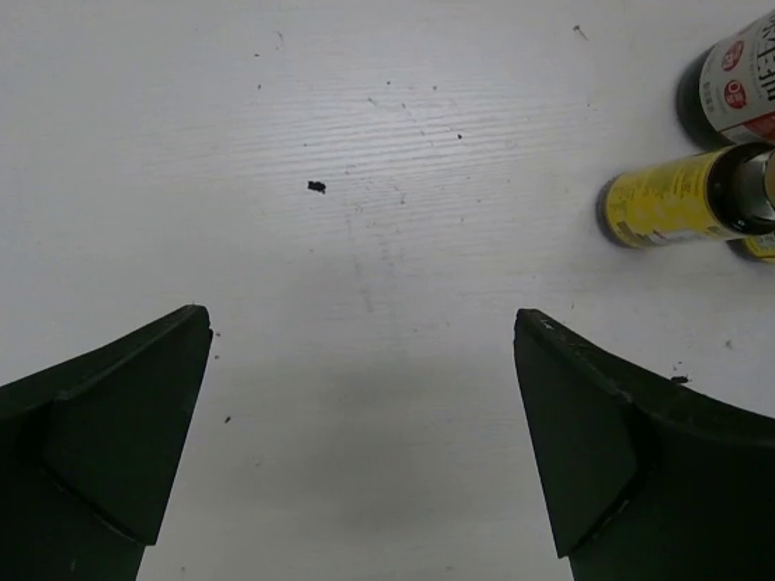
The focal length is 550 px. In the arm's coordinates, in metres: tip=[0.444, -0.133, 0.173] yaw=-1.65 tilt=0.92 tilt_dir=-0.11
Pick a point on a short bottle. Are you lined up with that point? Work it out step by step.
Short bottle: at (743, 190)
Where the gripper would land, going straight down: (358, 296)
Error right in the picture ≈ 0.142 m
Error up in the picture ≈ 0.044 m
Picture right, in the arm's axes = (cos(yaw), sin(yaw)) = (cos(-1.65), sin(-1.65)) = (-0.079, -0.997)
Picture up, in the arm's axes = (-sin(yaw), cos(yaw)) = (0.997, -0.079)
Move = error right × picture right + error up × picture up = 0.142 × (-0.079, -0.997) + 0.044 × (0.997, -0.079) = (0.033, -0.145) m
Target = tip + move = (0.444, -0.133) + (0.033, -0.145) = (0.477, -0.278) m
Distance to move = √(0.033² + (-0.145)²) = 0.149 m
Lined up (within 0.02 m)? 0.149 ≥ 0.02, so no
